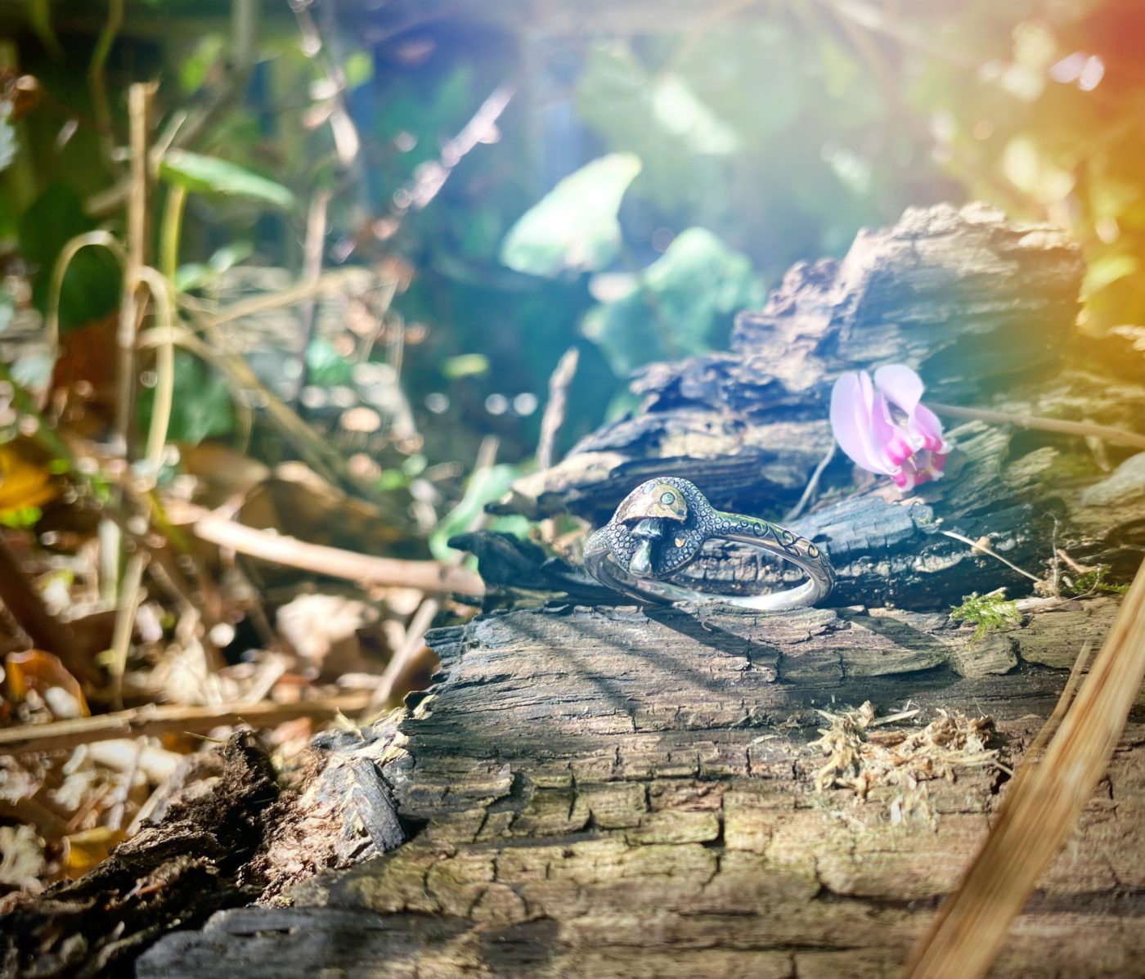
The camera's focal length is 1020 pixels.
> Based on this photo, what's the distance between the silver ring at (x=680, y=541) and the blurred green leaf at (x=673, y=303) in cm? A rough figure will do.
7
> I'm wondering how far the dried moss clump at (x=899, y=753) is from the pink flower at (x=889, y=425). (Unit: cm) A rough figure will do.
3
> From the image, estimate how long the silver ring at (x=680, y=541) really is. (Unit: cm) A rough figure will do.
2
